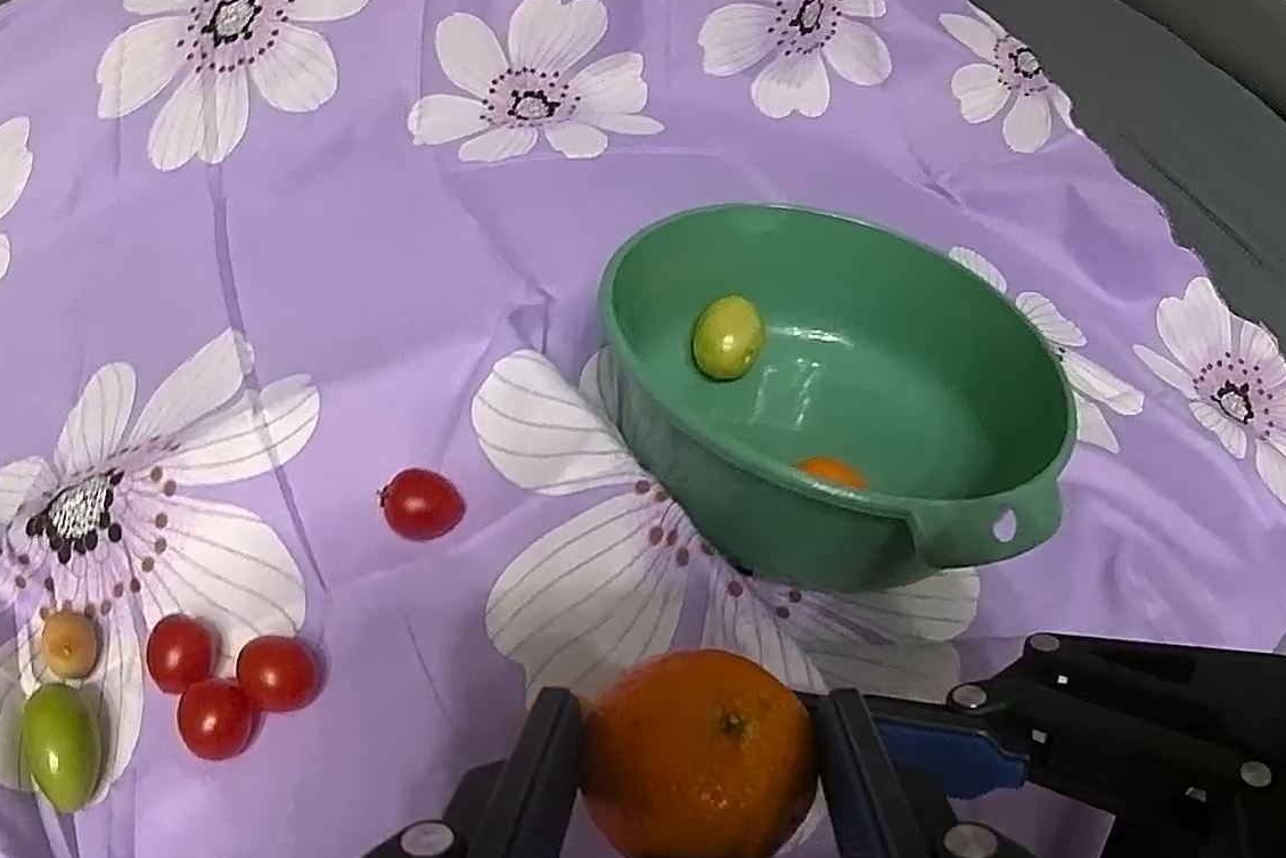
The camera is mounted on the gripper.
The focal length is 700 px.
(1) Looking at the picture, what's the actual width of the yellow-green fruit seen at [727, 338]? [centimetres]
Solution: 3.6 cm
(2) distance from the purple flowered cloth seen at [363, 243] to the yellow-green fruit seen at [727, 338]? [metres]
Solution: 0.243 m
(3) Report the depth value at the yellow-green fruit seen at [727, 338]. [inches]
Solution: 13.1 in
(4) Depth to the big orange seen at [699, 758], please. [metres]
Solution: 0.105 m
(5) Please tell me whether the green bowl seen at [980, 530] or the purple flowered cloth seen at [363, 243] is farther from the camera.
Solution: The purple flowered cloth
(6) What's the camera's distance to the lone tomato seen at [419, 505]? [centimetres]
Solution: 25.0 cm
